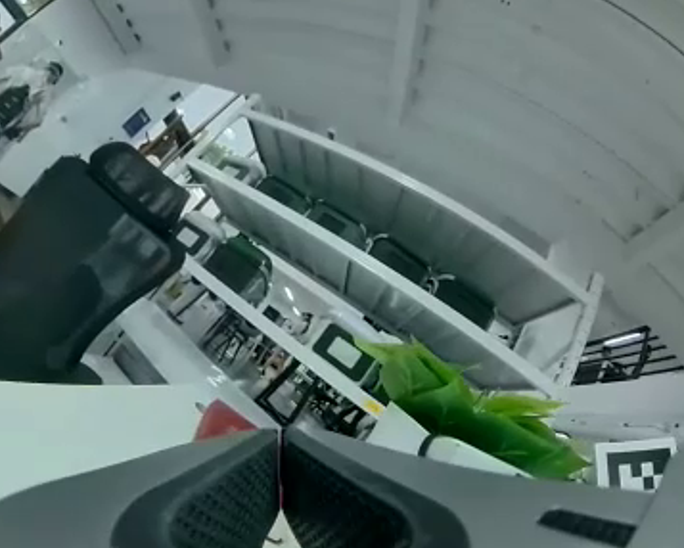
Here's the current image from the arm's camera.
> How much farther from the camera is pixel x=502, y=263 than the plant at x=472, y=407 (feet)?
3.8 feet
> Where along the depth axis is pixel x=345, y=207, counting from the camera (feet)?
6.0 feet
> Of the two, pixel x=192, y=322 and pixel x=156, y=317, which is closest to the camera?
pixel x=156, y=317
